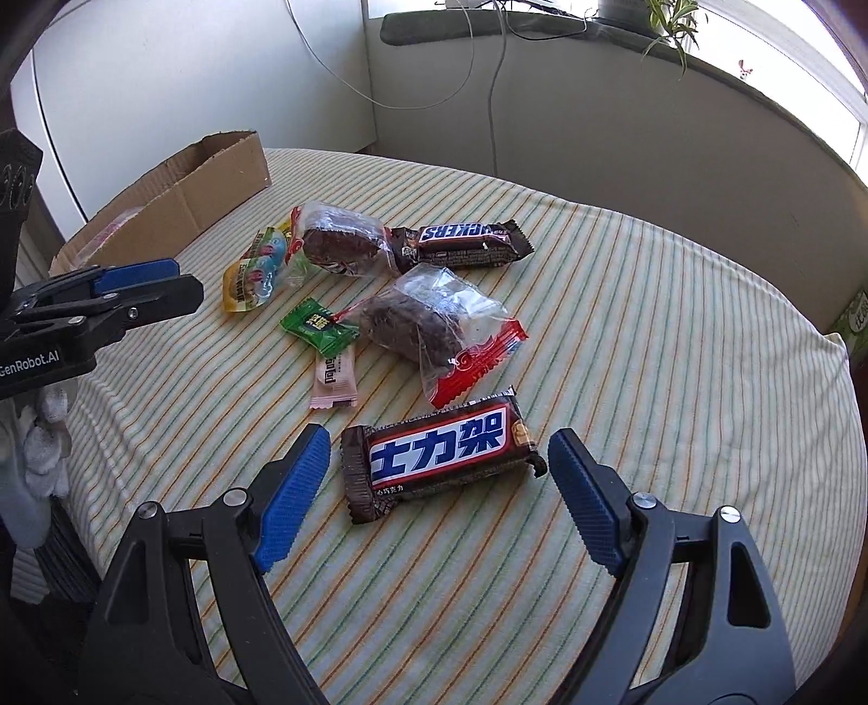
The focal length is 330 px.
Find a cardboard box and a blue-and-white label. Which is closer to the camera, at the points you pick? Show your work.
Cardboard box: pixel (203, 182), depth ≈ 21.9 cm
Blue-and-white label: pixel (468, 439), depth ≈ 11.5 cm
Comparison: 11.5 < 21.9
Closer: blue-and-white label
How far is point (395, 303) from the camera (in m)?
0.146
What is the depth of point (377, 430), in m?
0.123
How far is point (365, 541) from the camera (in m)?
0.108
